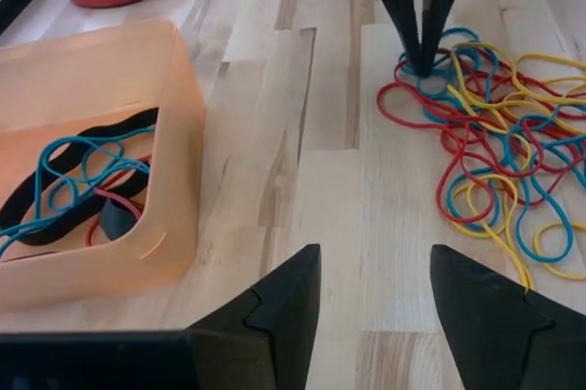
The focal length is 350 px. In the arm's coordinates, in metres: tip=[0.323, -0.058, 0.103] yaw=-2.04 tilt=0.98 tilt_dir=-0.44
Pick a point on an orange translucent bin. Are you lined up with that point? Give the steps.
Orange translucent bin: pixel (79, 80)
Where the gripper would land if it went straight down: (373, 341)
Gap right in the picture ≈ -0.225 m
Gap up in the picture ≈ 0.191 m
Picture right, in the arm's axes = (cos(yaw), sin(yaw)) = (cos(-2.04), sin(-2.04)) = (-0.452, -0.892)
Picture up, in the arm's axes = (-sin(yaw), cos(yaw)) = (0.892, -0.452)
Move = gap right × picture right + gap up × picture up = -0.225 × (-0.452, -0.892) + 0.191 × (0.892, -0.452) = (0.272, 0.114) m
Goal = tip + move = (0.323, -0.058) + (0.272, 0.114) = (0.595, 0.056) m
Length of the move = √(0.272² + 0.114²) = 0.295 m
Lined up (within 0.02 m)? 0.295 ≥ 0.02, so no
